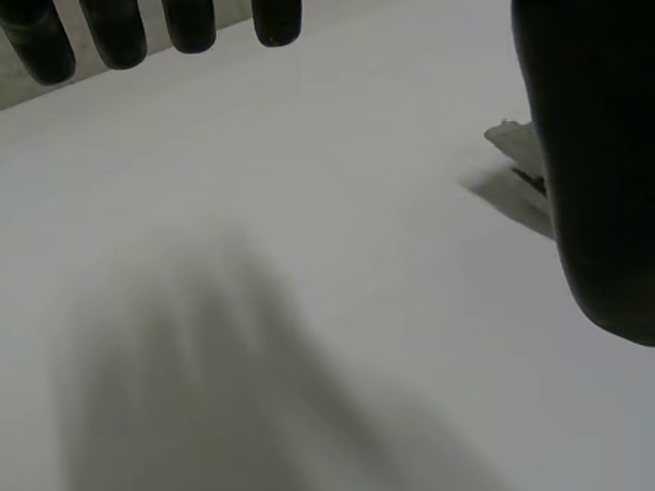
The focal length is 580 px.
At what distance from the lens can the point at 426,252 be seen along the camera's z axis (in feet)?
0.81

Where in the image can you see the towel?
(510, 146)

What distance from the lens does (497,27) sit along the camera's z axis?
0.47m

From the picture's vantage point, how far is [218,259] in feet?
0.90

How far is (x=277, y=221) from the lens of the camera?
289 millimetres

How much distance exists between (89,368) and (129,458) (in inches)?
2.11

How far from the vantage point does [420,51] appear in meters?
0.46

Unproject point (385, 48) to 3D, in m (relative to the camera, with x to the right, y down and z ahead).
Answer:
(0.048, -0.166, 0.482)

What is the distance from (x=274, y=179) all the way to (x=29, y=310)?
0.476ft

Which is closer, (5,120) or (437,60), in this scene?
(437,60)

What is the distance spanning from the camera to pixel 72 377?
0.23 meters

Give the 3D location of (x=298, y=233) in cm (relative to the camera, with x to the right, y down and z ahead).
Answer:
(-1.4, -0.6, 27.6)

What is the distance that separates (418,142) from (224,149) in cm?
13.1

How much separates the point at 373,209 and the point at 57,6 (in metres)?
0.50

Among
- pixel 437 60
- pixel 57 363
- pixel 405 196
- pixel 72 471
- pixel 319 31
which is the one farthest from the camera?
pixel 319 31

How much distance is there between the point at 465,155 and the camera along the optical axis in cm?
30.5

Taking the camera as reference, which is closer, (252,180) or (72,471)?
(72,471)

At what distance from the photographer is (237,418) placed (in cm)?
19.6
